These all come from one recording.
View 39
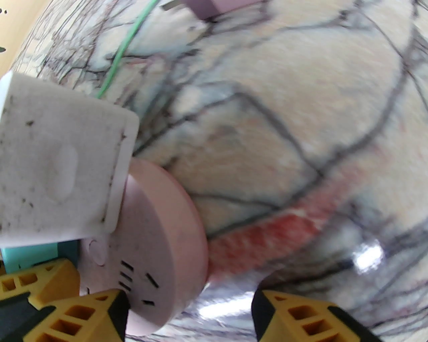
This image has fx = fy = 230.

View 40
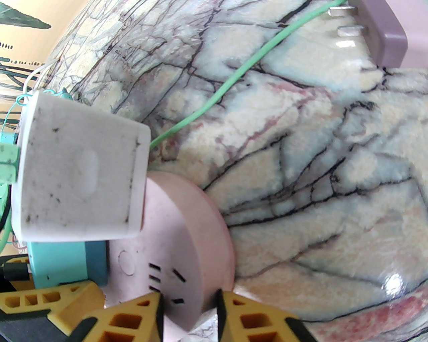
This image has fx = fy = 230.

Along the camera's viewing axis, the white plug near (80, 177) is 3.0 inches out.
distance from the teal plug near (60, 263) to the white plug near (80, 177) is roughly 2.1 inches
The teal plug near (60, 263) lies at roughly 3.6 inches from the camera.
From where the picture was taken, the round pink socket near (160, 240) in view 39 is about 3.2 inches away.
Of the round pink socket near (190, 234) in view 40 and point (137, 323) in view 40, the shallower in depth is point (137, 323) in view 40.
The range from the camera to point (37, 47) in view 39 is 9.3 inches.
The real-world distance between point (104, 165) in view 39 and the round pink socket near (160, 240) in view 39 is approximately 1.4 inches.
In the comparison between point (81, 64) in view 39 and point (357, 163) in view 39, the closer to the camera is point (357, 163) in view 39.
